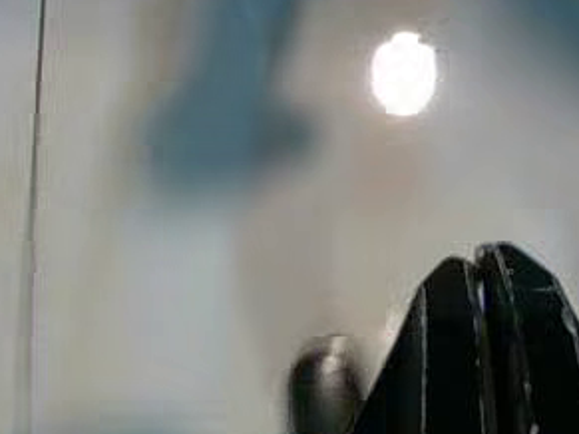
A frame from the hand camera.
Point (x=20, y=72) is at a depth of 68.6 centimetres.
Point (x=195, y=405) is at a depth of 69.5 centimetres.
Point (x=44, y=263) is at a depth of 69.3 centimetres.
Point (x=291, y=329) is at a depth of 69.1 centimetres.
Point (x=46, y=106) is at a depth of 68.7 centimetres.
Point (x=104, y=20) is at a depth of 68.5 centimetres.
